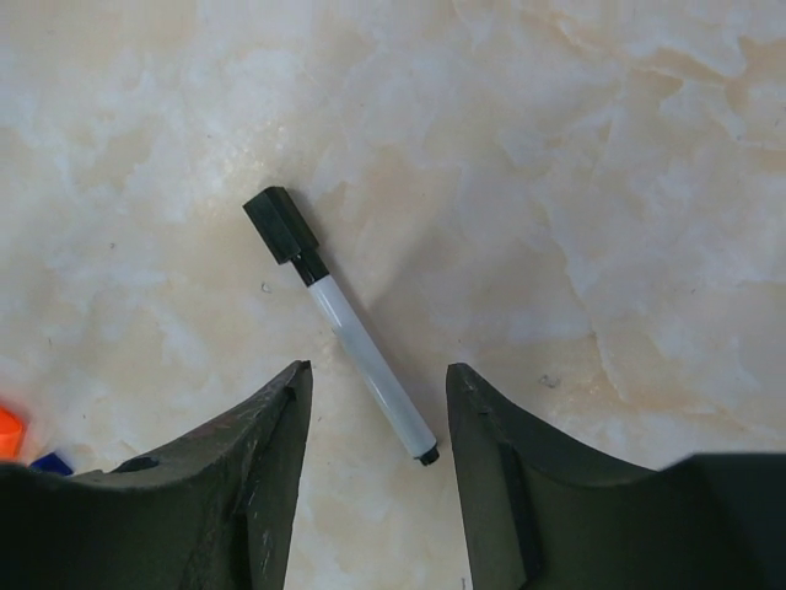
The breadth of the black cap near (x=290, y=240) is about 15 millimetres.
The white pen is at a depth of 151 millimetres.
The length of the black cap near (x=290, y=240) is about 32 millimetres.
